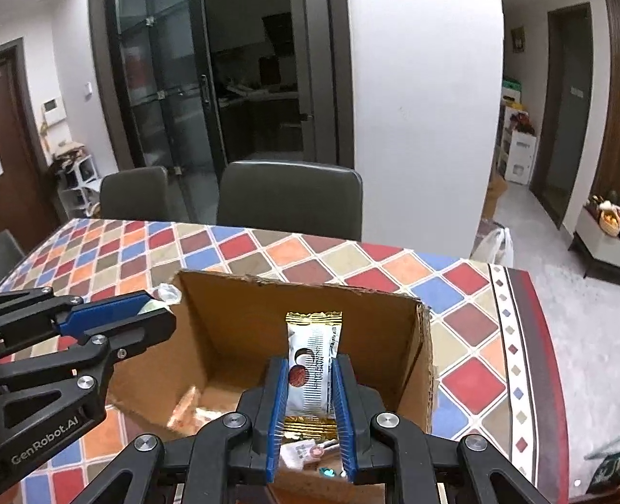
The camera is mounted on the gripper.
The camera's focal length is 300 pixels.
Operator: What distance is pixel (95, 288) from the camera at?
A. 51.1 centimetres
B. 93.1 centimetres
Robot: A
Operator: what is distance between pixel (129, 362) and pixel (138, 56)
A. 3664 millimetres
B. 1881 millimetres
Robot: B
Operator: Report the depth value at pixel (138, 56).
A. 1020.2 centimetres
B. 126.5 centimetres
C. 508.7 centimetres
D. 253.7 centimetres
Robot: B
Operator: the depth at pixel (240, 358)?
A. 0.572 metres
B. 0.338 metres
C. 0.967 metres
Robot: B
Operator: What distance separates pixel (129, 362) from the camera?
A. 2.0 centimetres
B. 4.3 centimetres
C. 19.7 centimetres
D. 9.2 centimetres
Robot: C
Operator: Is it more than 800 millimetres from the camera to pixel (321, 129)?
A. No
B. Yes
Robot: B
